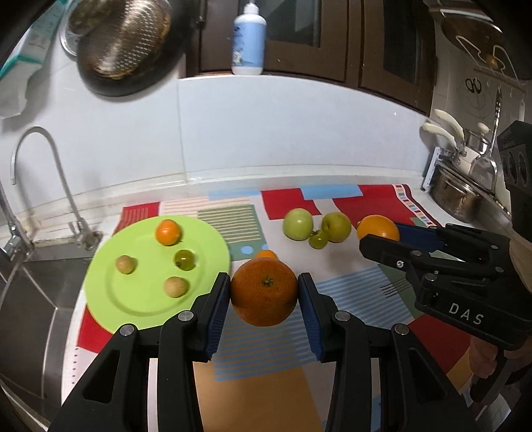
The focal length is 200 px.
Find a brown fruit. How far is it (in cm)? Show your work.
Position in the image: (265, 290)
Endpoints: (230, 293), (298, 290)
Size in pixels = √((298 − 230)² + (293 − 290)²) = 68 px
Real size ≈ 3.8 cm
Depth = focal length × real size ÷ size in pixels = 200 × 3.8 ÷ 68 = 11.2 cm
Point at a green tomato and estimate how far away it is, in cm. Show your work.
Position in the image: (298, 224)
Endpoints: (298, 208), (298, 240)
Size in pixels = 240 − 208 = 32 px
Real size ≈ 5.0 cm
Depth = focal length × real size ÷ size in pixels = 200 × 5.0 ÷ 32 = 31.2 cm
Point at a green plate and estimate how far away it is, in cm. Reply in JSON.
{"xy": [119, 299], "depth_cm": 20.4}
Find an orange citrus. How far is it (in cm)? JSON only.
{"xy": [379, 225], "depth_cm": 14.1}
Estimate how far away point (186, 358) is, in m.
0.055
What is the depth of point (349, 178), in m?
0.454
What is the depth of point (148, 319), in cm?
18.5
